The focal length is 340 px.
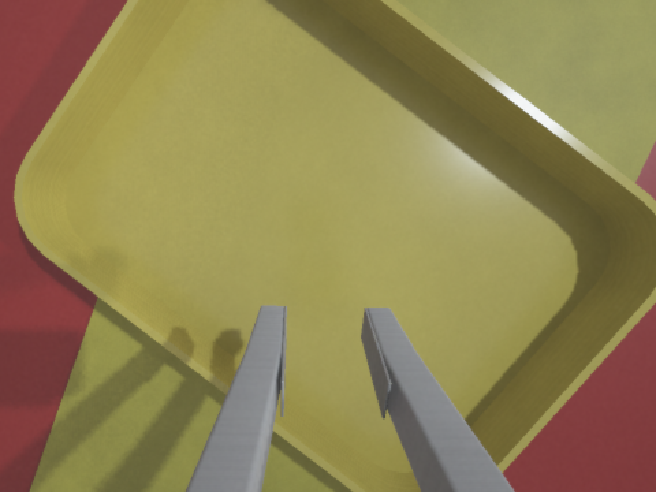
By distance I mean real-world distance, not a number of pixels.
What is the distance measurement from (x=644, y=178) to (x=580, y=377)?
4.41 inches

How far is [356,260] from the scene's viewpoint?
188 millimetres

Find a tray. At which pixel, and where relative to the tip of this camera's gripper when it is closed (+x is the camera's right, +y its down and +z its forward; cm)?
(342, 216), offset (0.8, -3.8, 8.4)

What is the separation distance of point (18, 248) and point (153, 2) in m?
0.15

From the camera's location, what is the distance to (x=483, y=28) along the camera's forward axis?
186 mm

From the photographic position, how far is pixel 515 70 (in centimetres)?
18.8

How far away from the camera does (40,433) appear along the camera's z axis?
0.622 feet

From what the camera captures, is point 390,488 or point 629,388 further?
point 629,388

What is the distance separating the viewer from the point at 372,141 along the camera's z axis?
0.603ft

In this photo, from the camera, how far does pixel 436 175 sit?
187mm

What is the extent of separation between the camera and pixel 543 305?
0.20 meters

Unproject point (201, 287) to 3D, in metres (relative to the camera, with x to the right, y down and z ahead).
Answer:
(-0.071, 0.023, 0.184)

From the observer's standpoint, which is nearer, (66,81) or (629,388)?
(66,81)

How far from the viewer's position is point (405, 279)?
0.623 feet

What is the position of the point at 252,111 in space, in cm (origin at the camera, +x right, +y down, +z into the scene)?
(-4.1, -7.2, 17.9)

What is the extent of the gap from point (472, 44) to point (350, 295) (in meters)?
0.15

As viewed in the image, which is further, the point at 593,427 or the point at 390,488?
the point at 593,427

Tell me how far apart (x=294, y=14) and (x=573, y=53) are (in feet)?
0.47
